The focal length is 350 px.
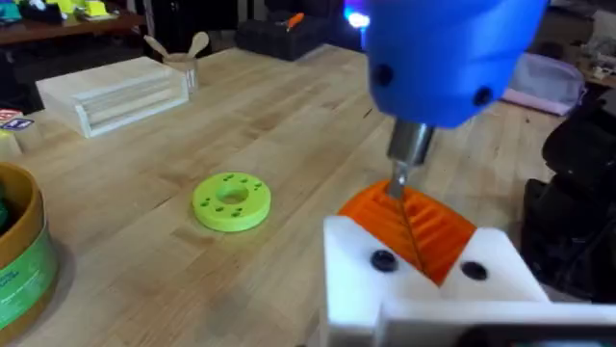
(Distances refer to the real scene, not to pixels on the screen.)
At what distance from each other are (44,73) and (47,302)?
2885 mm

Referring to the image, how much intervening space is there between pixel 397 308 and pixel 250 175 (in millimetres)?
363

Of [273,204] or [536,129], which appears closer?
[273,204]

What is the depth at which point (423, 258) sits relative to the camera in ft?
0.401

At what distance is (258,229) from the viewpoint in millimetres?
393

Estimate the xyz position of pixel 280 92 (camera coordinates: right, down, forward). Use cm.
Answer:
(-5.0, -17.1, 70.4)

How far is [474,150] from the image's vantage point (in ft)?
1.909

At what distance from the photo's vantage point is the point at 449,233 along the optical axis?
13.4 centimetres

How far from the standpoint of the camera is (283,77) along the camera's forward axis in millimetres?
768

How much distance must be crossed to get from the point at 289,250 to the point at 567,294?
286mm

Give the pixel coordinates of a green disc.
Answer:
[231,200]

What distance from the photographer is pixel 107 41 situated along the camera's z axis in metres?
3.148

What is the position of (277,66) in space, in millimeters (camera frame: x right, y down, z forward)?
(-65, -258, 821)

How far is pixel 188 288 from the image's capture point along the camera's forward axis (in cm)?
32.5

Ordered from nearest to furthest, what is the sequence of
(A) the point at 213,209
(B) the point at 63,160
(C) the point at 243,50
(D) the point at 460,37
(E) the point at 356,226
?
(D) the point at 460,37
(E) the point at 356,226
(A) the point at 213,209
(B) the point at 63,160
(C) the point at 243,50

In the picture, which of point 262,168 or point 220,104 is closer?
point 262,168

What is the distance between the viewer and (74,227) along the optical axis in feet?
1.218
